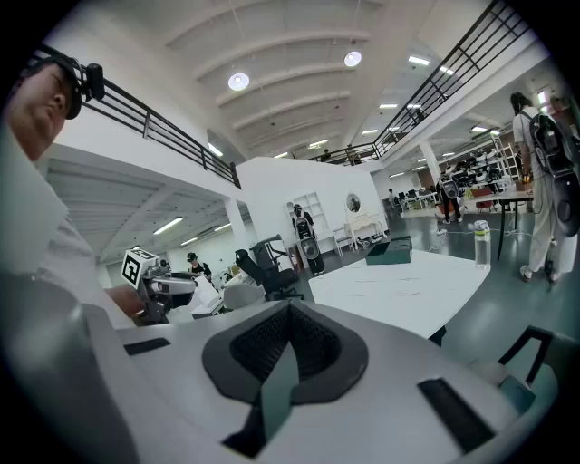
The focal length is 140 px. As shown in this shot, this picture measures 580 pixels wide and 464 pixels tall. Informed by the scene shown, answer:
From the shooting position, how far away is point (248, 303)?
4.308 feet

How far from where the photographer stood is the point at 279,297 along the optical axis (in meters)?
2.04

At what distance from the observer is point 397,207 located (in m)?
5.96

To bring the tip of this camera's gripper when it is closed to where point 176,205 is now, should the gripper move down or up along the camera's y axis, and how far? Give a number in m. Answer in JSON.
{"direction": "up", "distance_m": 0.712}

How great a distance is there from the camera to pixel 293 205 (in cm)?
383.0

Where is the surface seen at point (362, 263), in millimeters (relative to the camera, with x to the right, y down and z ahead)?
(479, 204, 849)

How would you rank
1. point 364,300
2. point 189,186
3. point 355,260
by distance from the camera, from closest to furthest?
point 364,300
point 189,186
point 355,260

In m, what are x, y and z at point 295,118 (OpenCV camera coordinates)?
(0.254, -5.439, 5.395)

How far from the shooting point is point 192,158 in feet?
7.25

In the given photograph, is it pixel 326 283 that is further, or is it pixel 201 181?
pixel 201 181

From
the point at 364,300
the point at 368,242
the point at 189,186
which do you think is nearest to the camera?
the point at 364,300

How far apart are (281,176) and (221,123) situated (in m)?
3.21

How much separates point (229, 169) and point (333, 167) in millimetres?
3247

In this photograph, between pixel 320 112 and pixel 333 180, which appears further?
pixel 320 112

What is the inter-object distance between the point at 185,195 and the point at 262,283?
8.260 ft

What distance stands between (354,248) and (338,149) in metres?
7.54

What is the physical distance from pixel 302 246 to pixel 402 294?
2725 mm

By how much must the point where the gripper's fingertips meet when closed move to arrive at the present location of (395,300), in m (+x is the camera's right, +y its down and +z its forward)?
(0.398, 0.199, 0.300)

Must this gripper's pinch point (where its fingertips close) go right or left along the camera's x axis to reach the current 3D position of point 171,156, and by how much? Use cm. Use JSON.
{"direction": "left", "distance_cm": 175.4}

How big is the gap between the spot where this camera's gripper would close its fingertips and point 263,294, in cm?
153.5

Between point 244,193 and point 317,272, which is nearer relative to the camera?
point 317,272

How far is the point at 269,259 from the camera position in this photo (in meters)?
2.73

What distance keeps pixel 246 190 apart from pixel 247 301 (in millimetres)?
3538

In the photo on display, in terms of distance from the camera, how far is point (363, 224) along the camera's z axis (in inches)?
139.03

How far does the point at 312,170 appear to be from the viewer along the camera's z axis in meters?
3.80

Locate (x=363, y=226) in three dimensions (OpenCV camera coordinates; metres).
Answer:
(2.029, -0.186, 3.531)

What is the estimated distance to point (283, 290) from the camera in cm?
224.1
